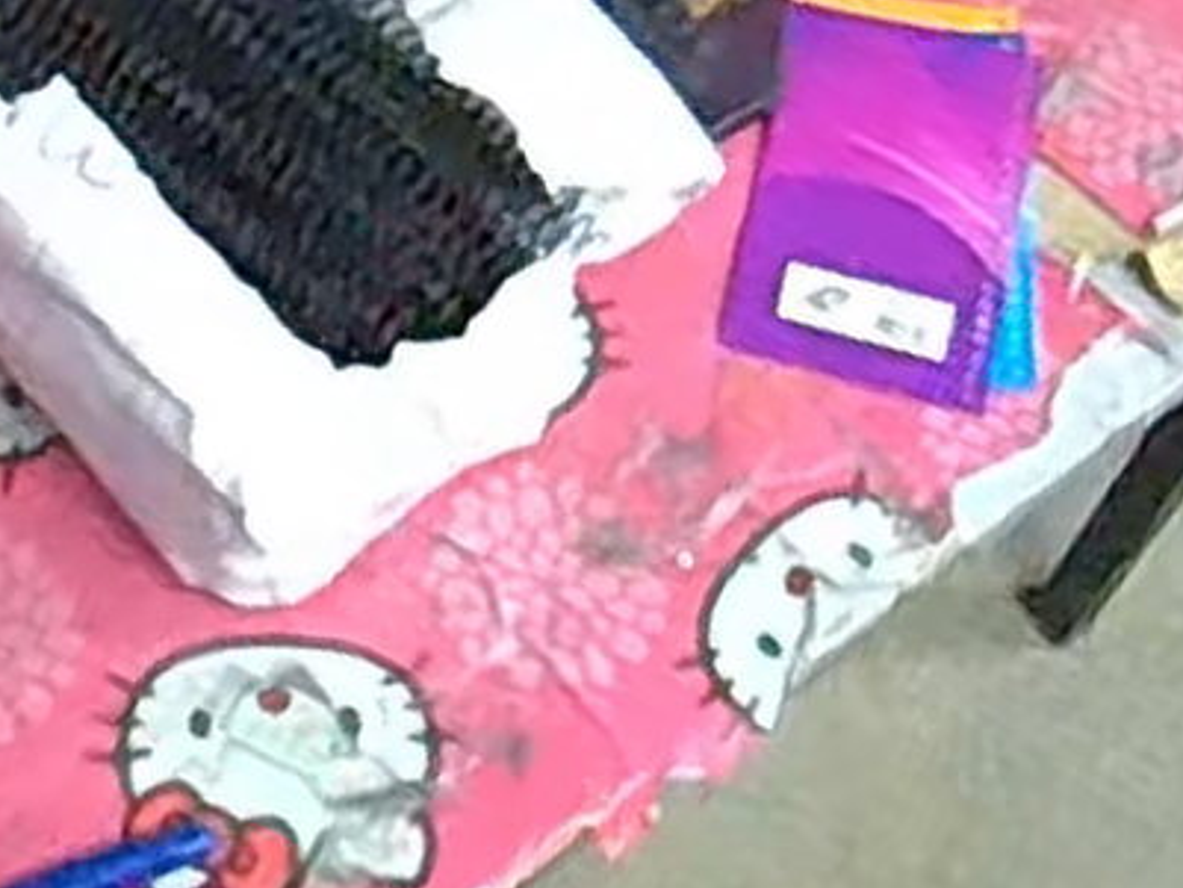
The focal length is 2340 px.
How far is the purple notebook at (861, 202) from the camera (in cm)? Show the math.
Edges: (884, 0), (887, 395)
Physical size ≈ 12.3 cm
Apparent size = √((887 - 884)² + (395 - 0)²) = 395 px
Depth = focal length · physical size / apparent size = 2340 · 12.3 / 395 = 72.9 cm
